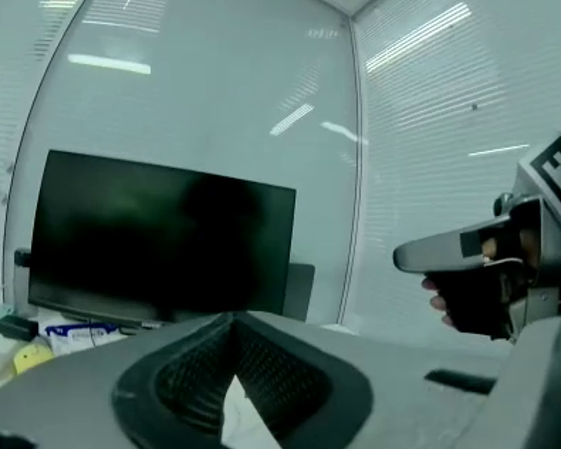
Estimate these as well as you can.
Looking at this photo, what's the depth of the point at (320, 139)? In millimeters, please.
The camera is separated from the point at (320, 139) by 845 mm.
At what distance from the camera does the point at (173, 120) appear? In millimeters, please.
The point at (173, 120) lies at roughly 559 mm from the camera.
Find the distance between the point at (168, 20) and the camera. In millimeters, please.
In this image, the depth of the point at (168, 20) is roughly 511 mm.
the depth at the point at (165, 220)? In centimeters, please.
The point at (165, 220) is at a depth of 41.5 cm.
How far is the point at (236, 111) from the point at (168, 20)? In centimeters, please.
A string stretched from the point at (236, 111) to the point at (168, 20) would measure 45.4 cm.
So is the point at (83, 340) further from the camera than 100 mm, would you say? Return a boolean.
True
